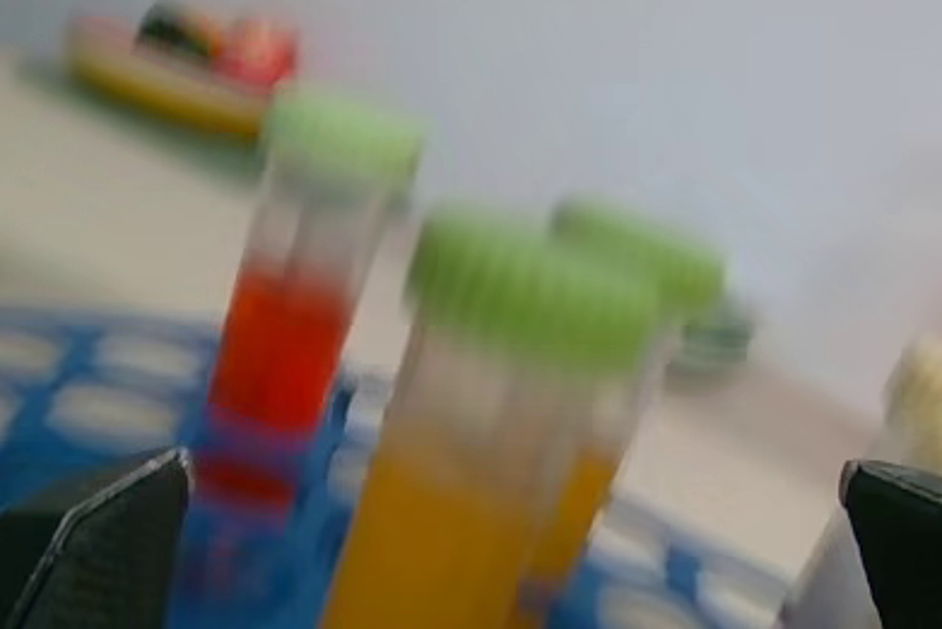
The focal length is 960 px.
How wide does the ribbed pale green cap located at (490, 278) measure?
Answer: about 1.4 cm
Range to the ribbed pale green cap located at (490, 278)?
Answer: about 11.7 cm
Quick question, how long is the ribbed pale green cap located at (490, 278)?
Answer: about 3.2 cm
